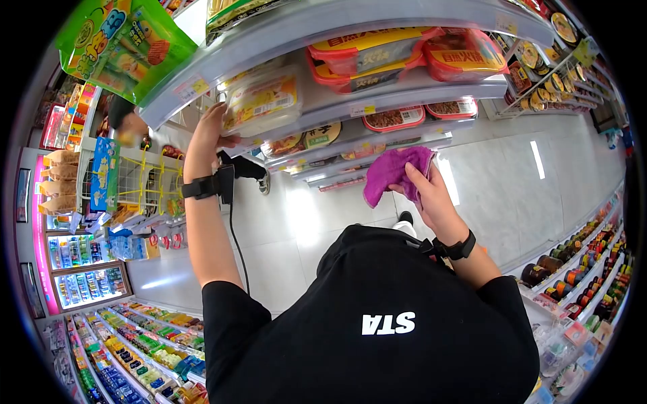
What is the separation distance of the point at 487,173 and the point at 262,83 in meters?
1.531

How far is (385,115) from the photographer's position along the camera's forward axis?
47.2cm

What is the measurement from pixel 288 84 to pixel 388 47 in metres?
0.185

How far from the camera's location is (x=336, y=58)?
0.217 metres

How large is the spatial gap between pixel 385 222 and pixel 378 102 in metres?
1.073

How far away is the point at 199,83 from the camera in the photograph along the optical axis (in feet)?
0.637

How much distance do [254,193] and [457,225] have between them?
1.439 m

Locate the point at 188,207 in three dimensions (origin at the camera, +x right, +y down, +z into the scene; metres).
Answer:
(-0.236, 0.006, 0.306)

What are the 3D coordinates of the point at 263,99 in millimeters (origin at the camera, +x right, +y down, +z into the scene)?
(-109, -186, 324)

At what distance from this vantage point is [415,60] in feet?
0.848

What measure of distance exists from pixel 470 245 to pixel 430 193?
5.20 inches

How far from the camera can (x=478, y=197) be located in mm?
1163

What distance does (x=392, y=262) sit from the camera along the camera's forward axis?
30.1 cm

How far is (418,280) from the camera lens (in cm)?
25.3

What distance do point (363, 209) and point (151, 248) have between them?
2.298 meters

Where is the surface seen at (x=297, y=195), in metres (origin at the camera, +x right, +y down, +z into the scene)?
(-0.209, -0.068, 1.622)

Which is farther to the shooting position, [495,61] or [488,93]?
[488,93]

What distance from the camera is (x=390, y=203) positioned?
1.290 m

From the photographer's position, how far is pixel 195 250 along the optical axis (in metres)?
0.312
